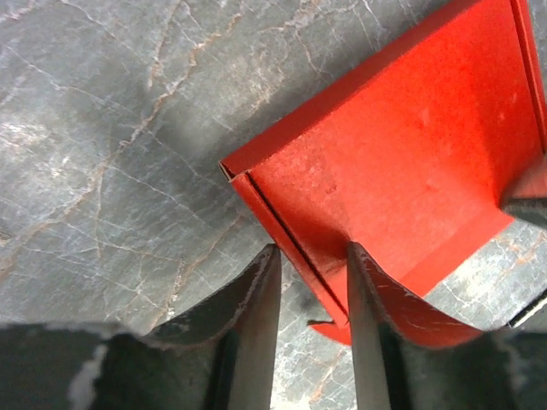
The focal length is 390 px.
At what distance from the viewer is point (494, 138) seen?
15.5 cm

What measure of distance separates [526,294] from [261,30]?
235 millimetres

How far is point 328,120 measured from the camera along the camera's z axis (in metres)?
0.129

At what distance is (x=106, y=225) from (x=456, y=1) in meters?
0.156

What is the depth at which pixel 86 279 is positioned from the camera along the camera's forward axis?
0.145 meters

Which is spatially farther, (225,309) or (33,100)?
(33,100)

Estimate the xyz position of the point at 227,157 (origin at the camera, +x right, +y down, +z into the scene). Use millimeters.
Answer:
(-16, -17, 141)

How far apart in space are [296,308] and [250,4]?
0.413ft

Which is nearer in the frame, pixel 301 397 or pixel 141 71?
pixel 141 71

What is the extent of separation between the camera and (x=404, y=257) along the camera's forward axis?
0.531 ft

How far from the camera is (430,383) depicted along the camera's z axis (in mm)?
47

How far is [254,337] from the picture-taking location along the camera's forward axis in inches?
3.36

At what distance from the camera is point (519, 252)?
0.224 metres

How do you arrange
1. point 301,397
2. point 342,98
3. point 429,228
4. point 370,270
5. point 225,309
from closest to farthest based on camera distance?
point 225,309 → point 370,270 → point 342,98 → point 429,228 → point 301,397

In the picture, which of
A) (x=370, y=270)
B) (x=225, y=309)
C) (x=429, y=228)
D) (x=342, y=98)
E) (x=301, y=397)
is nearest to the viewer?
(x=225, y=309)

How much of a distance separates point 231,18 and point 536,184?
15.5 centimetres

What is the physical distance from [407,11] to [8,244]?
165 millimetres

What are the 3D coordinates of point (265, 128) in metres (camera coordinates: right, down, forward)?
(-0.002, -0.029, 0.148)

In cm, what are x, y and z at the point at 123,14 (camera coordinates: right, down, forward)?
(-4.4, -5.7, 12.2)

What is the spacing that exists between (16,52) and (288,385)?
17.3 cm

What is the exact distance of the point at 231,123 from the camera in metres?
0.143

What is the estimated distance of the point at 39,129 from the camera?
0.411 feet

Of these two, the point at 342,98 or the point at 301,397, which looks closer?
the point at 342,98
